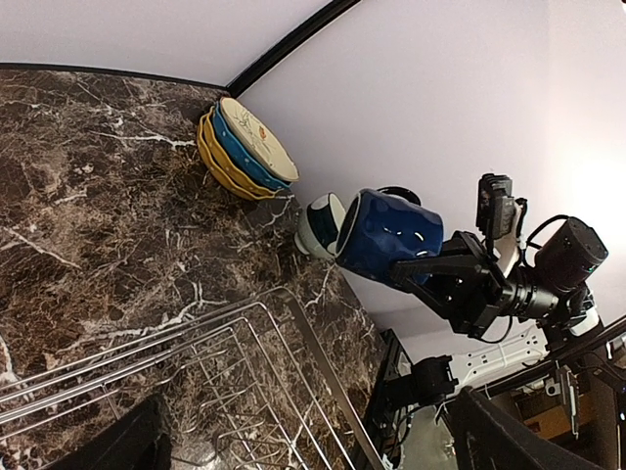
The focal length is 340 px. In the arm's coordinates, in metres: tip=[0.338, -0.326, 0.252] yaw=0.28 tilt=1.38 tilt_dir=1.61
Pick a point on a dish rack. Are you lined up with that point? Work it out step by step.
Dish rack: at (246, 379)
Going straight down, the gripper lands at: (84, 445)
Offset right in the image: about 0.166 m
Offset up in the image: about 0.135 m
Image right, in the arm's axes = (cos(yaw), sin(yaw)) = (cos(0.28), sin(0.28)) = (0.961, 0.276)
Image up, in the arm's axes = (-sin(yaw), cos(yaw)) = (-0.276, 0.961)
Move = offset right * image right + offset up * image up = 0.166 * (0.961, 0.276) + 0.135 * (-0.276, 0.961) = (0.122, 0.176) m
New position = tip + move = (0.338, -0.326) + (0.122, 0.176) = (0.460, -0.150) m
Distance to move = sqrt(0.122^2 + 0.176^2) = 0.214 m
Lined up (within 0.02 m)? 0.214 >= 0.02, so no
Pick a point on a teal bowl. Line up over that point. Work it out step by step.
Teal bowl: at (242, 159)
Going straight down, the gripper lands at: (84, 445)
Offset right in the image: about 0.042 m
Offset up in the image: about 0.408 m
Image right, in the arm's axes = (cos(yaw), sin(yaw)) = (cos(0.28), sin(0.28)) = (0.961, 0.276)
Image up, in the arm's axes = (-sin(yaw), cos(yaw)) = (-0.276, 0.961)
Move = offset right * image right + offset up * image up = 0.042 * (0.961, 0.276) + 0.408 * (-0.276, 0.961) = (-0.072, 0.404) m
New position = tip + move = (0.338, -0.326) + (-0.072, 0.404) = (0.266, 0.078) m
Distance to move = sqrt((-0.072)^2 + 0.404^2) = 0.410 m
Lined up before moving (within 0.02 m)? 0.410 >= 0.02, so no
